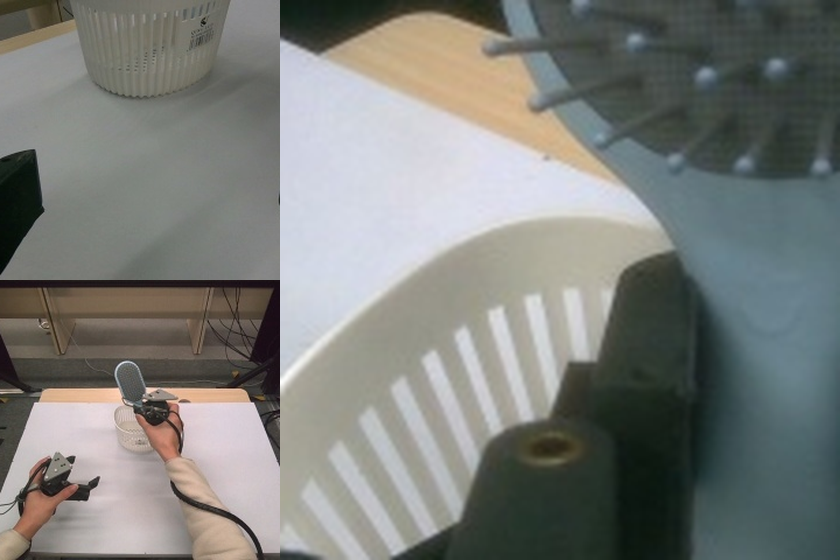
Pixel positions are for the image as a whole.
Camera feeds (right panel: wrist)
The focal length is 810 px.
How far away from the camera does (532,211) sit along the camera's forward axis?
1.099ft

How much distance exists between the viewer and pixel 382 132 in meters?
0.387

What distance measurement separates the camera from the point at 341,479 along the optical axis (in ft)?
0.523

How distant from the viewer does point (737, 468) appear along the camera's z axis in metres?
0.090

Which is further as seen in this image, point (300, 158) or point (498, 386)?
point (300, 158)

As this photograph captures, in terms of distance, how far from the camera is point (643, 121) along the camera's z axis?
0.273 feet

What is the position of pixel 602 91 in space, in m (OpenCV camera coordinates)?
(0.005, -0.020, 0.087)

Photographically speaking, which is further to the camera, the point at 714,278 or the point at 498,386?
the point at 498,386

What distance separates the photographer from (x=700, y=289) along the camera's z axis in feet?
0.300

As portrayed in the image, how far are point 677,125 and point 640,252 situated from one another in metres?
0.076

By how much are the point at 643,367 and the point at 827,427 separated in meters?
0.025

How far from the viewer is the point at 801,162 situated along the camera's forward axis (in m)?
0.082

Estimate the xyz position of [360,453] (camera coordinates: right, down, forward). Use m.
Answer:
(-0.036, 0.032, 0.161)

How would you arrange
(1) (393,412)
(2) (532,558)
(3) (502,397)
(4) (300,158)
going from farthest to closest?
(4) (300,158), (3) (502,397), (1) (393,412), (2) (532,558)

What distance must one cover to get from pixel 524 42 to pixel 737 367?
0.042m

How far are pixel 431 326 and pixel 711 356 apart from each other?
83 mm

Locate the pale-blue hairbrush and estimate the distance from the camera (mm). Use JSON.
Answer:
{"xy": [789, 20], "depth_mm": 78}

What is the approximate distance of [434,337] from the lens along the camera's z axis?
0.165 metres
